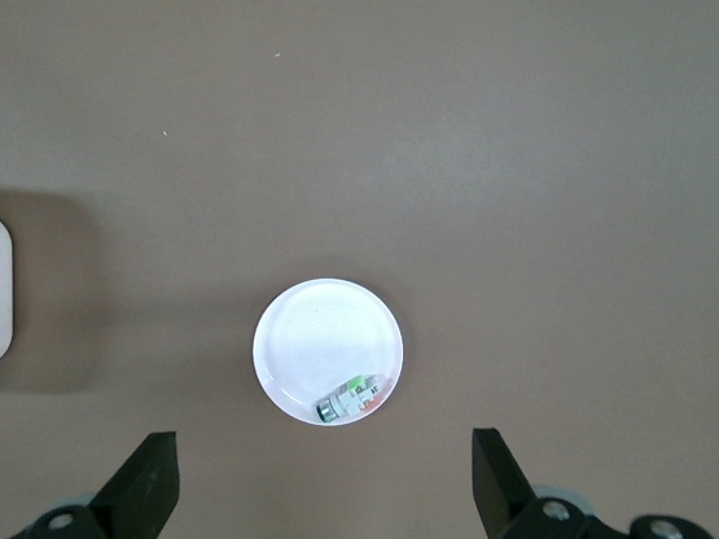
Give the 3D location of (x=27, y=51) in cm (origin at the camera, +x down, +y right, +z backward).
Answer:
(-26.8, -40.7, -60.2)

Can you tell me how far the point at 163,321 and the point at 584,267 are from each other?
53.2 centimetres

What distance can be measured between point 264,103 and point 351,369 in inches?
13.62

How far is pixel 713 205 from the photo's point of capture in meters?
0.612

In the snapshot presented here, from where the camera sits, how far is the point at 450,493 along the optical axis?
2.139 feet

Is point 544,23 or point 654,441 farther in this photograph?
point 654,441

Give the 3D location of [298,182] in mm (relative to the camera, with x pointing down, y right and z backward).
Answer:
(-108, -75, -614)

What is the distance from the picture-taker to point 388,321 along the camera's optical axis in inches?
24.44

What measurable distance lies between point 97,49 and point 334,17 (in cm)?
29.3

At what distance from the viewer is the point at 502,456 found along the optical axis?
12.9 cm

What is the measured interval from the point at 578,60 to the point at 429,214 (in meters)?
0.258

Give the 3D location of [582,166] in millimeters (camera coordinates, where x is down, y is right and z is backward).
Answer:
(-126, 273, -609)

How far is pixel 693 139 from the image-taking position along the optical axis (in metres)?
0.605

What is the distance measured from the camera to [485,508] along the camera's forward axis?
5.34 inches

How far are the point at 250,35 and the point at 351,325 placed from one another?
1.229ft

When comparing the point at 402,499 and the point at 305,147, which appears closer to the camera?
the point at 305,147

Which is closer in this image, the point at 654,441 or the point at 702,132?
the point at 702,132

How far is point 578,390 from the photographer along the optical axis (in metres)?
0.637

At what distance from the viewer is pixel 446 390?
2.095 feet

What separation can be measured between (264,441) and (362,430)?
0.126 metres

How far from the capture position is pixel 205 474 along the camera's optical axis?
65.2cm
